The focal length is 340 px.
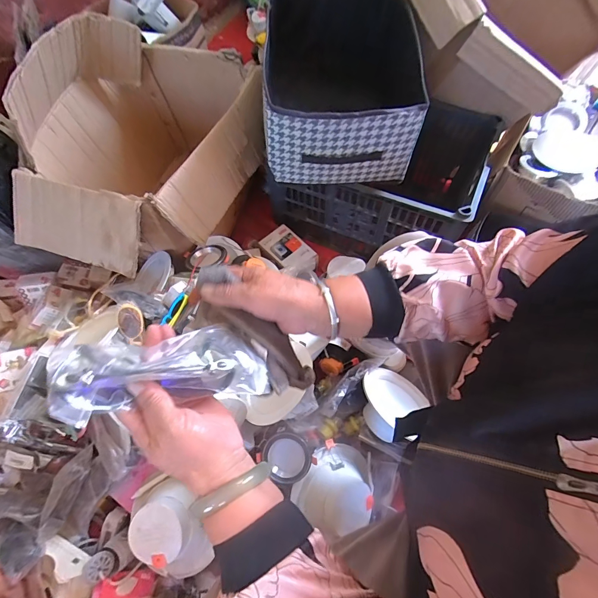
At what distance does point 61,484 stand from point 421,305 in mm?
671

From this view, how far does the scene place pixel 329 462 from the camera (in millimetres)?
668

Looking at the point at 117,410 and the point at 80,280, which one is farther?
the point at 80,280

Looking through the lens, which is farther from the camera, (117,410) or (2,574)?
(2,574)

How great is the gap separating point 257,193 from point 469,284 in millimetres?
869

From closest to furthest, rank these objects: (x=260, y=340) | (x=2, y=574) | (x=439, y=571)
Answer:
(x=439, y=571)
(x=260, y=340)
(x=2, y=574)

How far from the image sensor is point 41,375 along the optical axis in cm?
69.8

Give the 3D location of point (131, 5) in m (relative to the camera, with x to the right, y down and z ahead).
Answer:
(-0.578, -1.012, 1.174)

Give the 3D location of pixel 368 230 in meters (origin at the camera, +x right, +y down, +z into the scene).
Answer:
(0.180, -0.178, 0.880)

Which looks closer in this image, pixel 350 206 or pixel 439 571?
pixel 439 571

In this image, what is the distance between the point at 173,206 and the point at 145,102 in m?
0.54

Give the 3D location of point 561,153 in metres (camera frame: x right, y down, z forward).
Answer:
(0.623, -0.343, 0.806)

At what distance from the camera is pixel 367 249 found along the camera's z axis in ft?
3.17

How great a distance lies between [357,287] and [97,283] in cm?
83.5

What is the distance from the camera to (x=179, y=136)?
3.646ft

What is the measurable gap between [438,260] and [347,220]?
1.825 ft

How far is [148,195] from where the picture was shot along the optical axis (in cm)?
65.3

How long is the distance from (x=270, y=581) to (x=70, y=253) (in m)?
0.72

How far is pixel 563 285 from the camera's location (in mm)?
254

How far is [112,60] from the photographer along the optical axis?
86.2cm

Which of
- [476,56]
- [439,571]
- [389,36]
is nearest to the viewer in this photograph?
[439,571]

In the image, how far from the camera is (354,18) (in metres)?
0.81

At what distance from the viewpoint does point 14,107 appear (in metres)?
0.64
